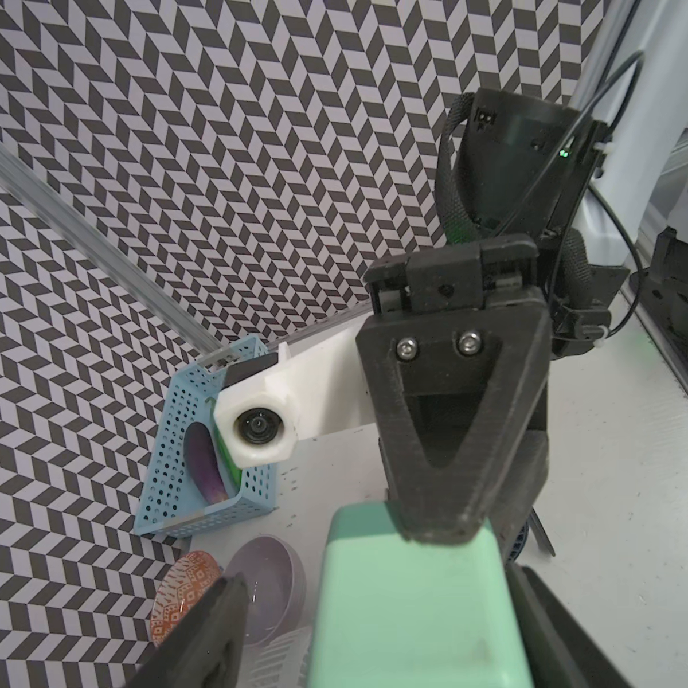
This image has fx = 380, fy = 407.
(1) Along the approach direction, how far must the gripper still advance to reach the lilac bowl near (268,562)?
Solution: 26.7 cm
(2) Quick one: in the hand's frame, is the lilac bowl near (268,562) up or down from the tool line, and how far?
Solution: down by 34.6 cm
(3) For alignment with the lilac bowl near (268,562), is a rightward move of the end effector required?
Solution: no
